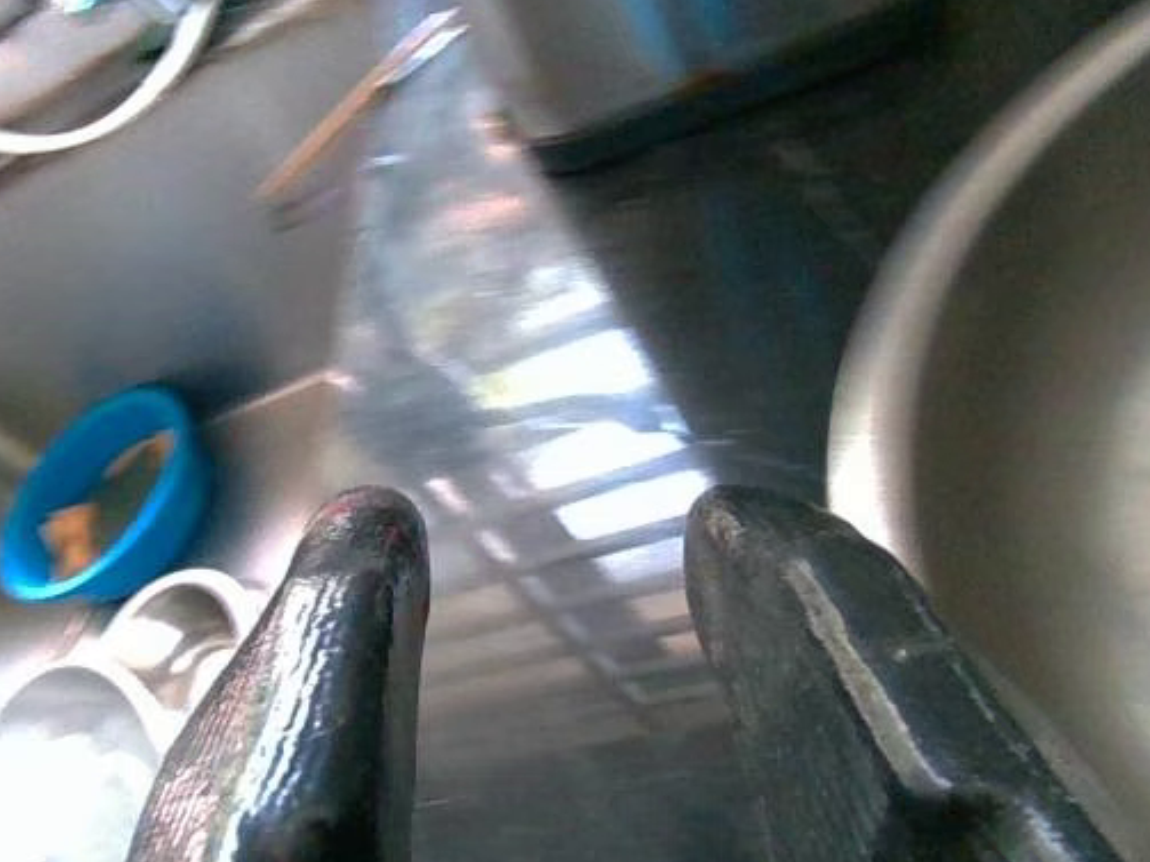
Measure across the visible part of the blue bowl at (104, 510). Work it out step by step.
Actual size: about 15.9 cm
Edge pixels: (18, 597), (191, 424)
Size in pixels = sqrt((191 - 18)^2 + (597 - 424)^2) = 245 px
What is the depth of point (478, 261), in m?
0.246
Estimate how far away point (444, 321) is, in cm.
23.8
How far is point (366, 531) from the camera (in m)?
0.083
